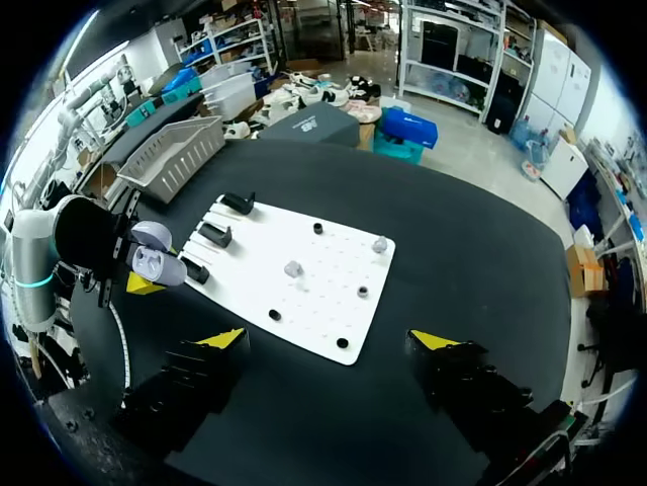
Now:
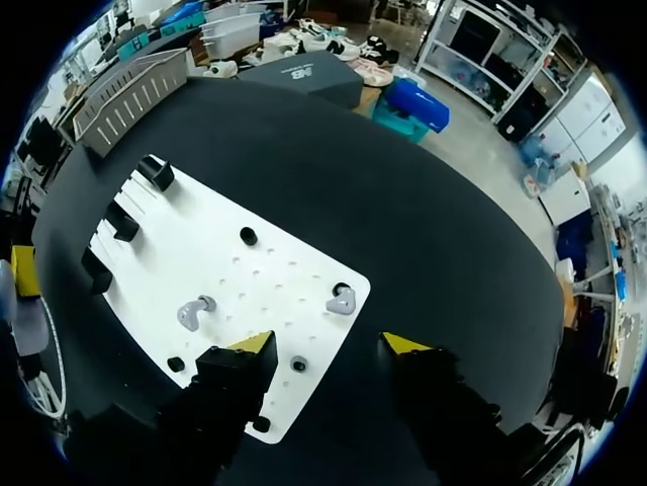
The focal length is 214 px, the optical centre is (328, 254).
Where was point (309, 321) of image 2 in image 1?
[364, 268]
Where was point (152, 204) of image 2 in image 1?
[235, 223]
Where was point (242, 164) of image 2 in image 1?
[298, 193]
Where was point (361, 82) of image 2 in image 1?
[357, 122]
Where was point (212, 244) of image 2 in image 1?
[293, 237]
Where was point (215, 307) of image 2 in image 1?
[302, 271]
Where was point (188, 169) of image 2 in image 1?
[259, 200]
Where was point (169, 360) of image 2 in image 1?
[269, 312]
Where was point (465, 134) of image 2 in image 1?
[459, 142]
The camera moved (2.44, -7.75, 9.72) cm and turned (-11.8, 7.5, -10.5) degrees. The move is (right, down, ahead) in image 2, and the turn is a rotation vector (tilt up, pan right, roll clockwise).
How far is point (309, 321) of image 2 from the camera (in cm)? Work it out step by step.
Same point in image 1: (364, 268)
Lens distortion: small
Without the rotation = (364, 268) rotated by (11.8, -7.5, 10.5) degrees = (337, 228)
Shift in y = 228 - 321 = -93 px
Pixels from centre = 228 - 254 = -26 px
Depth = (focal length * move down - pixels from centre * move ahead) / shift = (214 * (-7.75) - (-26) * 9.72) / (-93) = (-1658.5 - (-252.72)) / (-93) = -1405.78 / (-93) = 15.1 cm
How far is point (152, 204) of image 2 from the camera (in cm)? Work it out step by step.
Same point in image 1: (235, 223)
Lens distortion: too large to triangulate
Estimated depth ~ 15.8 cm
